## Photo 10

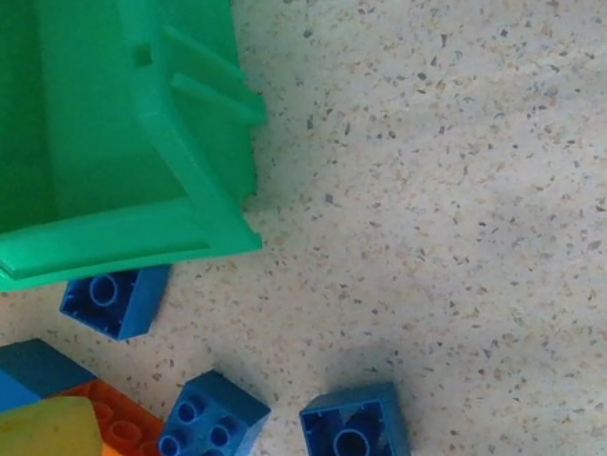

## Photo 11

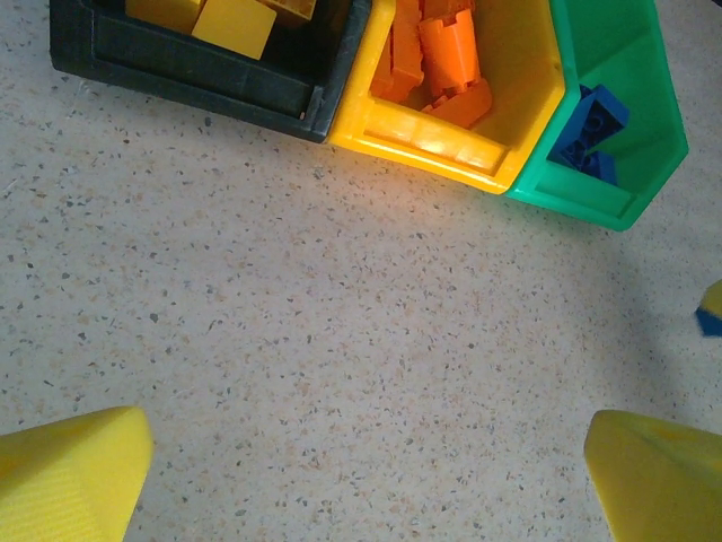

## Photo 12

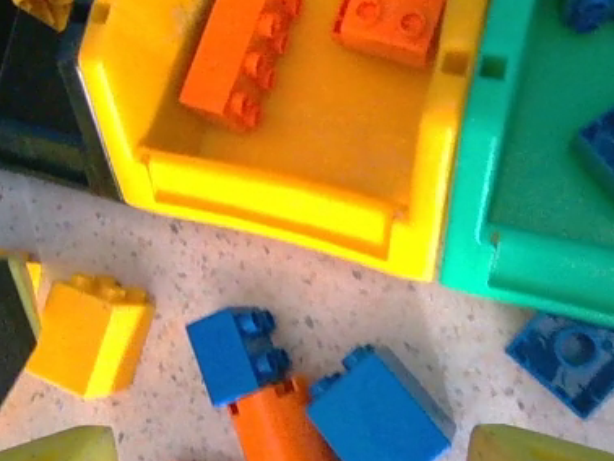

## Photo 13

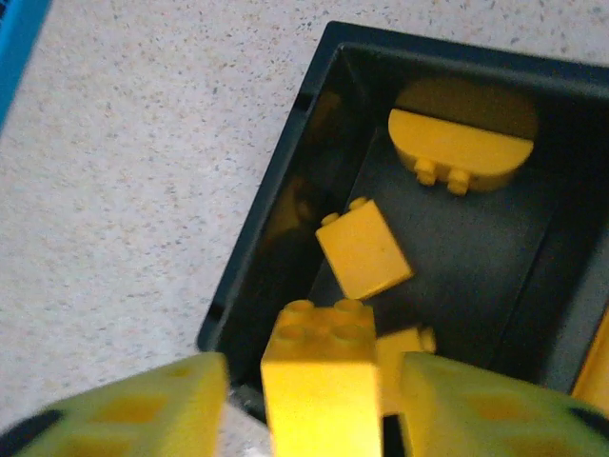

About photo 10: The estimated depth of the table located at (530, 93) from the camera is 7 inches.
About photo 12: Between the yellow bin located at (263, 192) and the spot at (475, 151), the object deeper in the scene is the yellow bin located at (263, 192).
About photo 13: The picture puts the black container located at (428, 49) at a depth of 5 inches.
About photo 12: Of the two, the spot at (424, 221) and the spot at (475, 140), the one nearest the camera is the spot at (475, 140).
